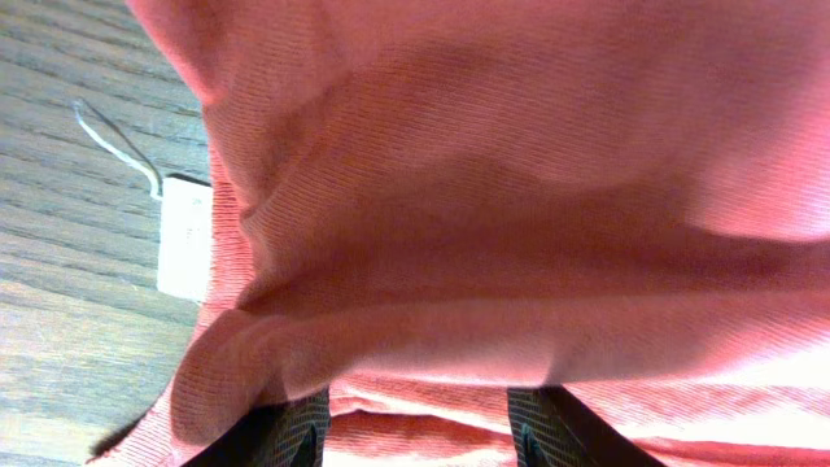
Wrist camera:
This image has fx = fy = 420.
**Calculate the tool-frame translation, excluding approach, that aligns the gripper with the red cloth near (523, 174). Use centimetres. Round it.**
2 centimeters to the right and 5 centimeters up

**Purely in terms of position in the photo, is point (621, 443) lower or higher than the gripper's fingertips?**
Lower

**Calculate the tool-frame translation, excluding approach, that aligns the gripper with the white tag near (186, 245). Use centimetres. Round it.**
5 centimeters to the left and 3 centimeters up

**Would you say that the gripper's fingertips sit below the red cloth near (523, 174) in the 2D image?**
Yes

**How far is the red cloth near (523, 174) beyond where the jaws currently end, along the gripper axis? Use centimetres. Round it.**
Roughly 1 centimeter

